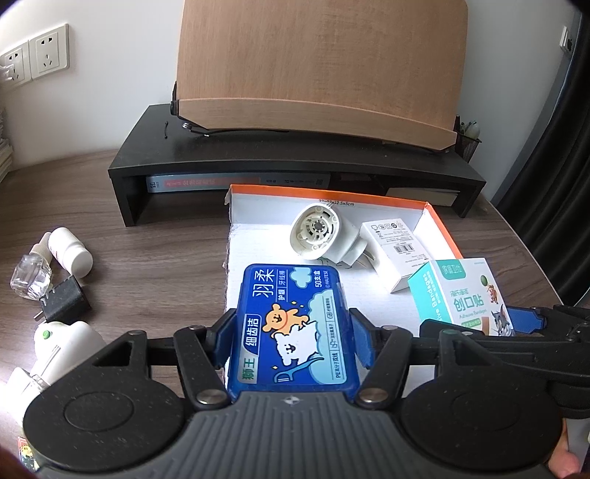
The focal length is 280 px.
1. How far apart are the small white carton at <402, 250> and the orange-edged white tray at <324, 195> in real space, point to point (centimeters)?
9.8
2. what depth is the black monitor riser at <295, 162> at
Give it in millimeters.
262
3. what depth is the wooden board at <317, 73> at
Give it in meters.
0.268
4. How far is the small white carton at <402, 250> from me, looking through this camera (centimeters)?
26.5
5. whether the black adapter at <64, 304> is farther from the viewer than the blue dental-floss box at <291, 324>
Yep.
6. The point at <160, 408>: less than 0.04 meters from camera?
Nope.
